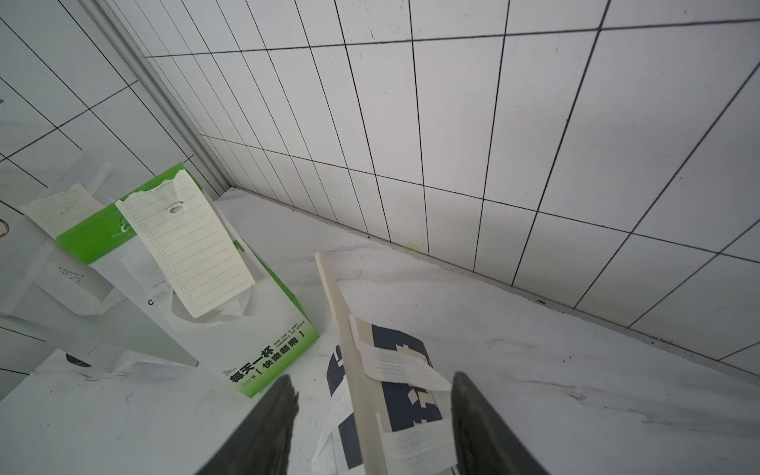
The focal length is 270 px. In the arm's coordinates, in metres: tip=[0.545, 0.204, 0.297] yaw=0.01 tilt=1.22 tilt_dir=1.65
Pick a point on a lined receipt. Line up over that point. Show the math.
Lined receipt: pixel (172, 218)
Going straight down, the gripper lands at: (416, 467)
Offset right in the image ≈ -0.216 m
Offset up in the image ≈ 0.170 m
Image right, in the arm's axes = (cos(yaw), sin(yaw)) = (cos(0.01), sin(0.01)) = (1.000, 0.010)
Image up, in the arm's axes = (-sin(yaw), cos(yaw)) = (-0.010, 1.000)
Move = offset right × image right + offset up × image up = -0.216 × (1.000, 0.010) + 0.170 × (-0.010, 1.000) = (-0.218, 0.168) m
Target = tip + move = (0.545, 0.204) + (-0.218, 0.168) = (0.327, 0.372) m
Distance to move = √((-0.218)² + 0.168²) = 0.275 m
Lined up already (within 0.02 m)? 0.275 ≥ 0.02, so no
